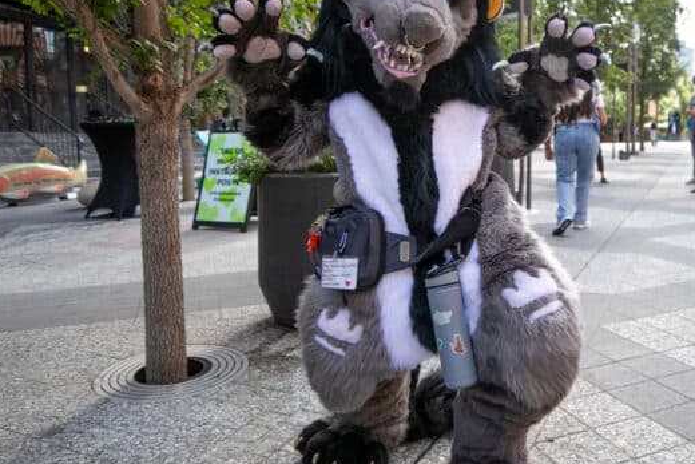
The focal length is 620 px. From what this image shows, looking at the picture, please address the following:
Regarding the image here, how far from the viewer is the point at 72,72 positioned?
66.0 feet

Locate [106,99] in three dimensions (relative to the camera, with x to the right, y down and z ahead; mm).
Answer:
(-7339, -4146, 20149)

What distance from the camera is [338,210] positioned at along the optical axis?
208 cm

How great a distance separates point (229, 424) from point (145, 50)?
1.73 metres

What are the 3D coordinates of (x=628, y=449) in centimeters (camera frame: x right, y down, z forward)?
(112, 86, 238)

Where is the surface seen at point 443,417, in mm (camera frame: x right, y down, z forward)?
(416, 781, 2633)

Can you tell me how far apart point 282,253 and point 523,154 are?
7.31ft

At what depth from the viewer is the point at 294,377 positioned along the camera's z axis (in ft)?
11.0

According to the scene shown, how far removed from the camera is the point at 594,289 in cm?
476

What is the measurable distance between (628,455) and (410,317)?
1.14 metres

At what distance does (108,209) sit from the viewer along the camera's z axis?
1055cm

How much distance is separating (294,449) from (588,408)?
4.31 ft

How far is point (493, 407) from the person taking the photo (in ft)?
6.19

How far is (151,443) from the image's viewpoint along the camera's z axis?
273cm

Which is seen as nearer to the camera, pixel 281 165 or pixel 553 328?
pixel 553 328

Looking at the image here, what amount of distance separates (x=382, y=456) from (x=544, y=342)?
86 centimetres

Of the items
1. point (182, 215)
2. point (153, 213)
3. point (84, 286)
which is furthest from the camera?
point (182, 215)

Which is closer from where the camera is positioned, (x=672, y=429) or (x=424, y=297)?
(x=424, y=297)

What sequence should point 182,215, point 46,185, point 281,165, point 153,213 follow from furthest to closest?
point 46,185 > point 182,215 > point 153,213 > point 281,165

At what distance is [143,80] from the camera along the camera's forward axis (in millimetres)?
3071

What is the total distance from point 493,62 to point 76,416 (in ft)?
7.97

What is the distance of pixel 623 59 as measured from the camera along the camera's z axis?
19.6 metres
